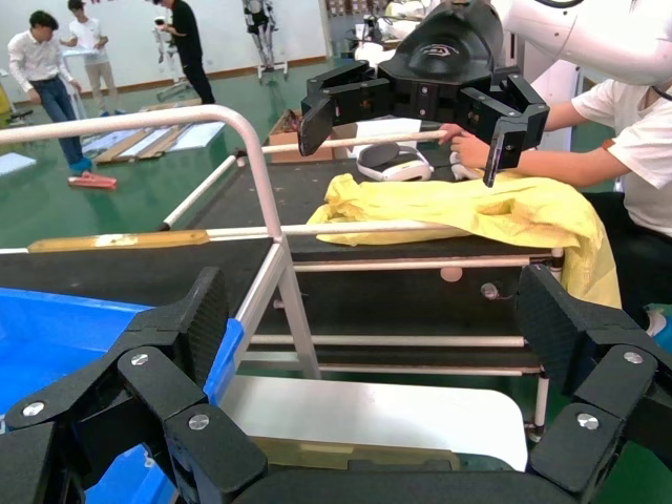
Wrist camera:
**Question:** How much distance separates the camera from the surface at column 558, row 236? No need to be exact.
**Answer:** 856 mm

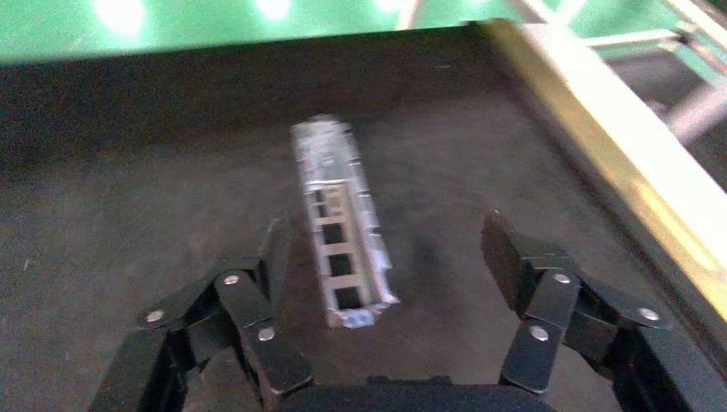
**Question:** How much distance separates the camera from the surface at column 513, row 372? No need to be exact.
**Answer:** 77 mm

